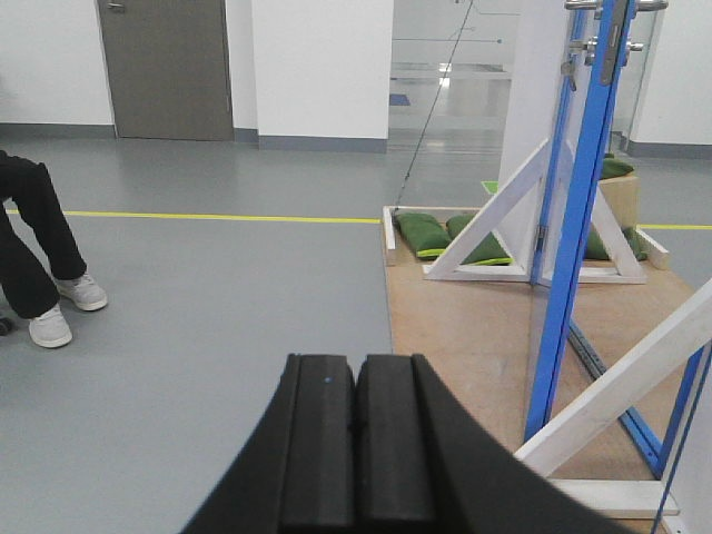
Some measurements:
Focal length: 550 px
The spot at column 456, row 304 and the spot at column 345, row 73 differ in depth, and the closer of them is the spot at column 456, row 304.
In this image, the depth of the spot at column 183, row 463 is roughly 1.33 meters.
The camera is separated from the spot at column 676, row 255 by 2.50 meters.
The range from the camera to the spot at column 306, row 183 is 3.47 meters.
